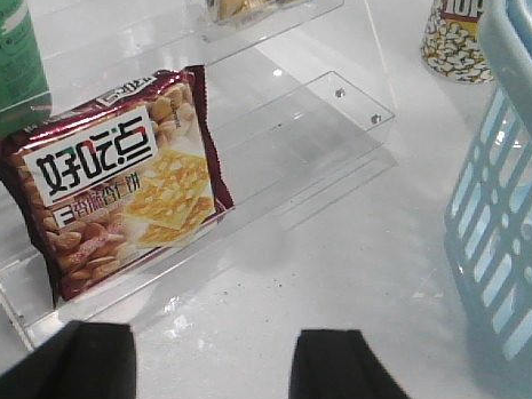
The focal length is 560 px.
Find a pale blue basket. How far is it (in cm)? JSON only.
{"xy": [516, 208], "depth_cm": 32.9}
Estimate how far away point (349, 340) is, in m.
0.109
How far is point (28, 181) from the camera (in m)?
0.320
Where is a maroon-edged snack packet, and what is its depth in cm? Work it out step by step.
Pixel: (114, 180)
Edges: (25, 223), (209, 135)
Size in the image = sqrt((209 - 25)^2 + (223 - 135)^2) = 204 px
Physical size ≈ 13.4 cm
Depth = focal length * physical size / size in the image = 560 * 13.4 / 204 = 36.8 cm
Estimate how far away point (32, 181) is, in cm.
32.1
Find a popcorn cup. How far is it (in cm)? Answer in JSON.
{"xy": [450, 47], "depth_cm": 54.6}
